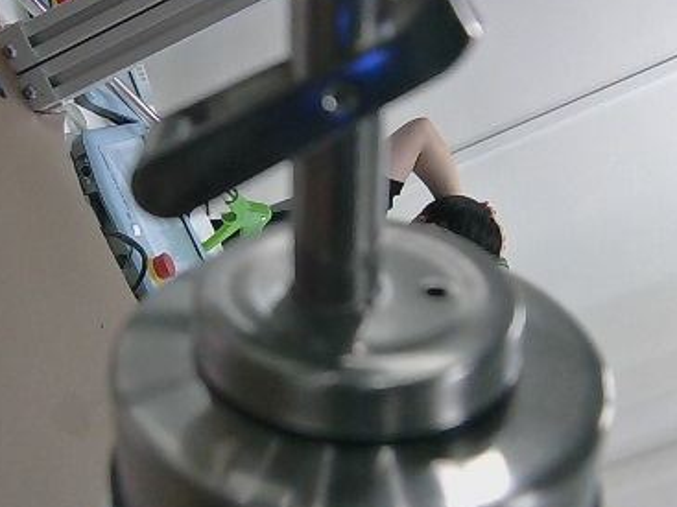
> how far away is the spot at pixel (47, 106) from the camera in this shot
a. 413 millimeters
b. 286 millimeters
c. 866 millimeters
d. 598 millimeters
d.
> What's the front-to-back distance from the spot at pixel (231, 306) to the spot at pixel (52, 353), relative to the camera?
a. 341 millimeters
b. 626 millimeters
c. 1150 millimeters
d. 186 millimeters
a.
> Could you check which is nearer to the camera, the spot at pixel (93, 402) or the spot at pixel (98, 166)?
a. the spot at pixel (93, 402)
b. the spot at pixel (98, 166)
a.
